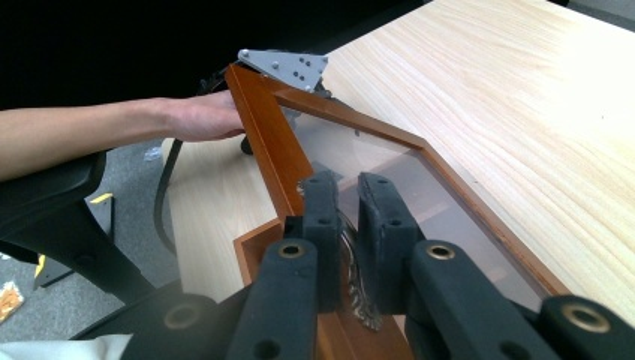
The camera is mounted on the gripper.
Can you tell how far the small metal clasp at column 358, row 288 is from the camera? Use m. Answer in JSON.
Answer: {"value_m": 0.096}
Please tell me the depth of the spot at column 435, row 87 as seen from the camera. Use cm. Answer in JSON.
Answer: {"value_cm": 42.4}
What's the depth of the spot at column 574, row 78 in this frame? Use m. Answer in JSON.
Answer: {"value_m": 0.373}
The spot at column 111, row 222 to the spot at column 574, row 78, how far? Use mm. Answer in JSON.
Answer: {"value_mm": 1607}
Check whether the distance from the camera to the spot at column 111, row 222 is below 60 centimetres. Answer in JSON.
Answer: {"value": false}
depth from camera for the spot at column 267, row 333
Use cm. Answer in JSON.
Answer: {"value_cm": 5.0}
